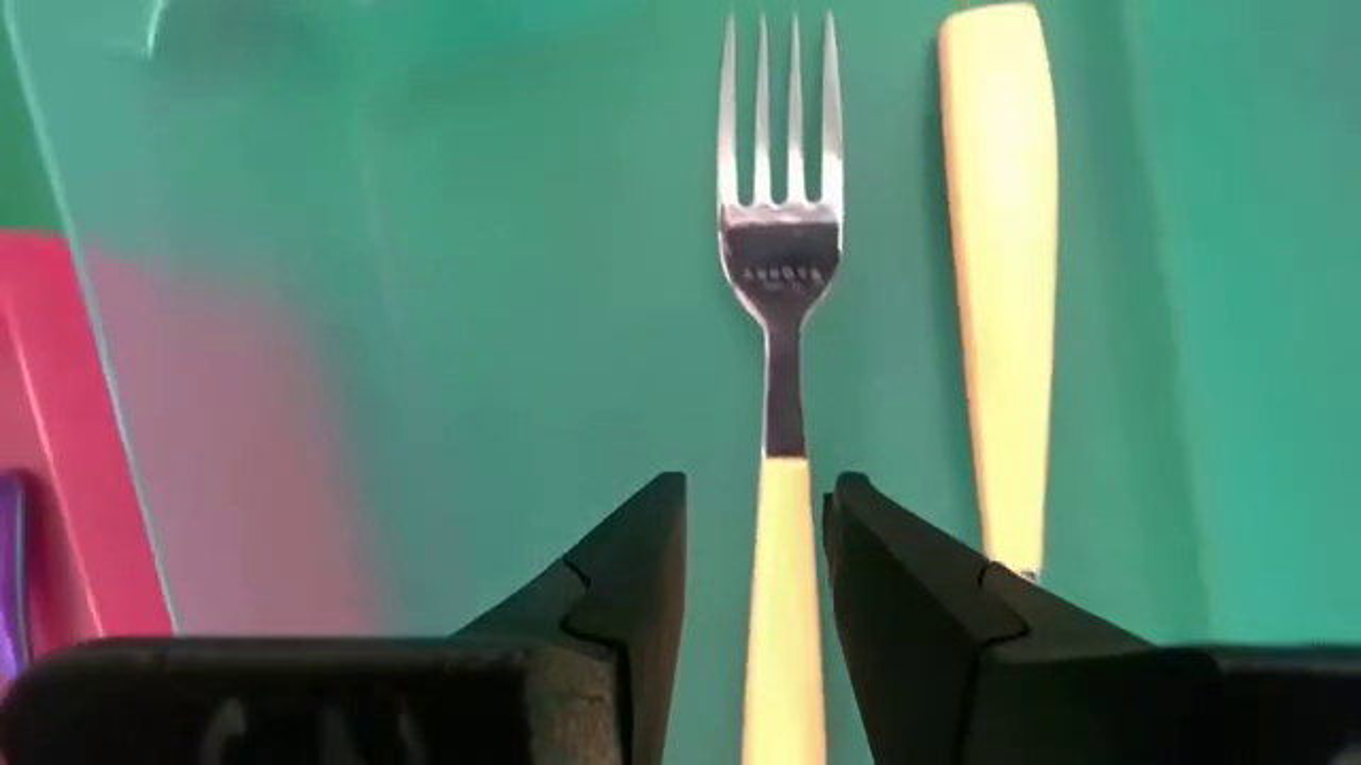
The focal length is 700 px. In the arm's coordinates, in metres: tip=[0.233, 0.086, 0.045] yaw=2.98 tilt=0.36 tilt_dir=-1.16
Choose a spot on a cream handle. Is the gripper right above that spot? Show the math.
Cream handle: at (785, 574)
Spot straight below the gripper: (770, 470)
Offset right in the image: about 0.003 m
Offset up in the image: about -0.021 m
Image right, in the arm's axes = (cos(yaw), sin(yaw)) = (cos(2.98), sin(2.98)) = (-0.987, 0.161)
Image up, in the arm's axes = (-sin(yaw), cos(yaw)) = (-0.161, -0.987)
Move = offset right * image right + offset up * image up = 0.003 * (-0.987, 0.161) + (-0.021) * (-0.161, -0.987) = (0.000, 0.021) m
Goal = tip + move = (0.233, 0.086) + (0.000, 0.021) = (0.233, 0.107) m
Distance to move = sqrt(0.000^2 + 0.021^2) = 0.021 m
Lined up (within 0.02 m)? 0.021 >= 0.02, so no
